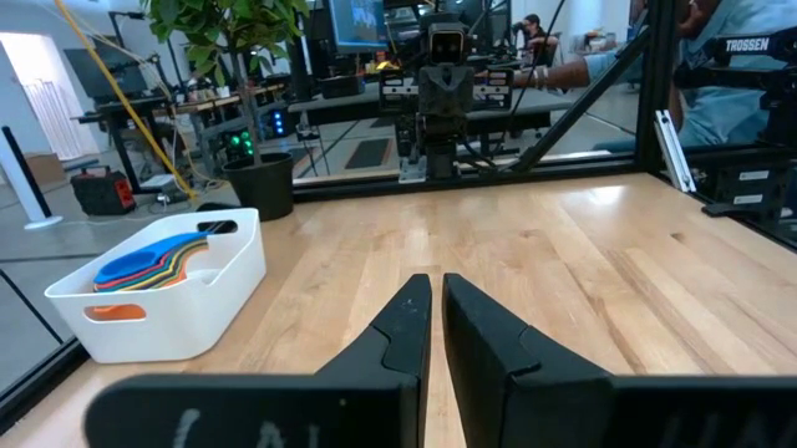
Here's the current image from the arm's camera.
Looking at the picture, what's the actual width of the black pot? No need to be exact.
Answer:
4 in
